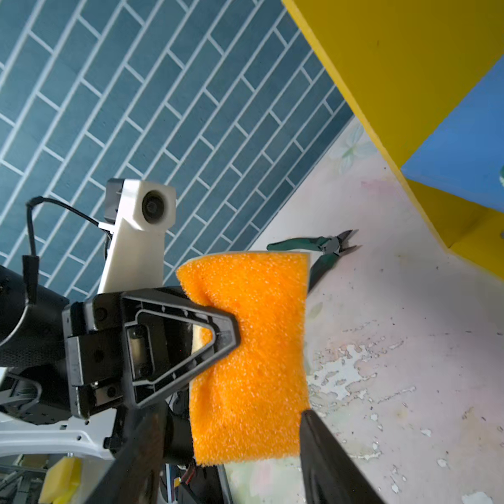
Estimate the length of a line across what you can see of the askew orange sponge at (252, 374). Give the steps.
True size ≈ 9.1 cm
Edges: (241, 252), (260, 459)
Size in pixels = √((260 - 241)² + (459 - 252)²) = 208 px
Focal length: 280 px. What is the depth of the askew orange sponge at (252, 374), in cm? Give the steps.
Depth = focal length · true size / size in pixels = 280 · 9.1 / 208 = 12.2 cm
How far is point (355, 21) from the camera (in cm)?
18.5
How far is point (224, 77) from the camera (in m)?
0.52
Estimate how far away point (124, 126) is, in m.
0.51
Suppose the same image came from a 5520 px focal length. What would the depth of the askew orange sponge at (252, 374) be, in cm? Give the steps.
Depth = focal length · true size / size in pixels = 5520 · 9.1 / 208 = 241.5 cm
